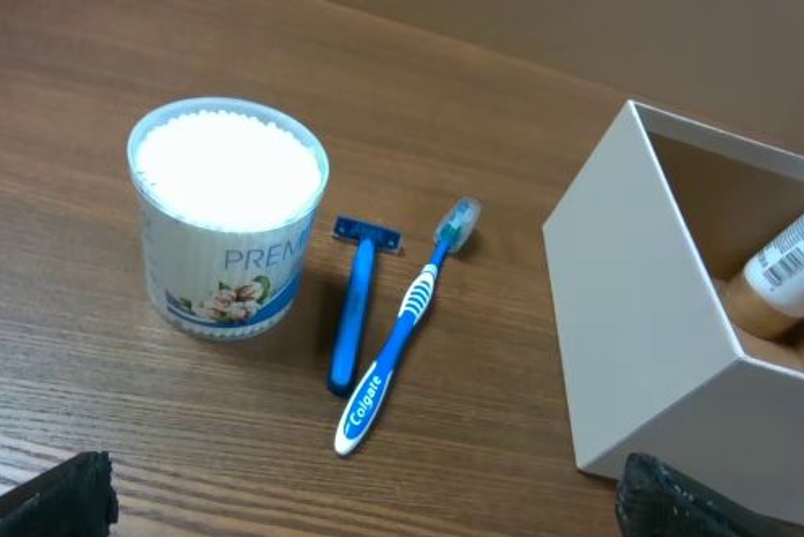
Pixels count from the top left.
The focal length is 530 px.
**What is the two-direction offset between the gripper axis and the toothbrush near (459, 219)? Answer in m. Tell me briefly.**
Shift 0.054 m to the right and 0.029 m down.

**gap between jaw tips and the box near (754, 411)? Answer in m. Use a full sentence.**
Right now, the box near (754, 411) is 0.174 m from the gripper tips.

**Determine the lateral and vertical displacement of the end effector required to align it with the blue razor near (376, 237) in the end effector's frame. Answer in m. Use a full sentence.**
It's 0.004 m to the right and 0.036 m down in the gripper's frame.

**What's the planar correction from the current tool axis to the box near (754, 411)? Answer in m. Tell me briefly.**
Shift 0.143 m to the right and 0.052 m down.

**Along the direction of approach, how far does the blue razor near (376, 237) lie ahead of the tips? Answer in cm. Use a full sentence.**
The gripper's remaining advance to be level with the blue razor near (376, 237) is 22.6 cm.

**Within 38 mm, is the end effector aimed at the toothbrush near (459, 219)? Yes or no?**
no

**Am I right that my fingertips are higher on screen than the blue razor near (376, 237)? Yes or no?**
No.

